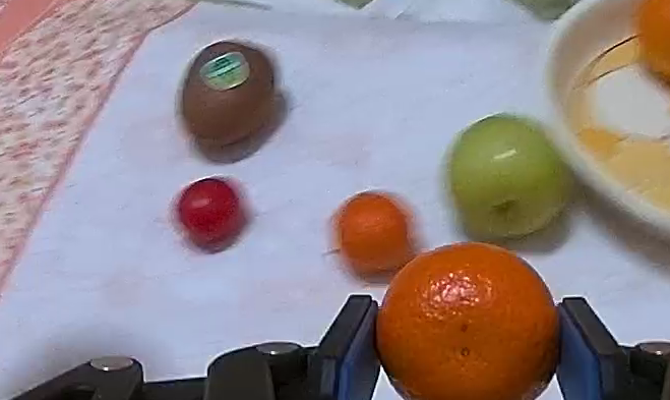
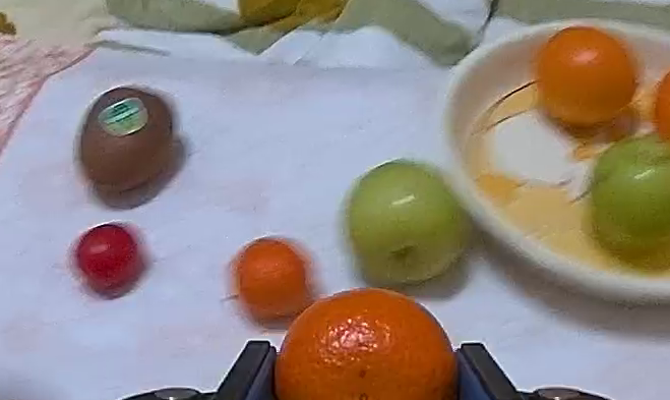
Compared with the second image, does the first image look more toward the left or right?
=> left
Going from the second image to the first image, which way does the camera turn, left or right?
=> left
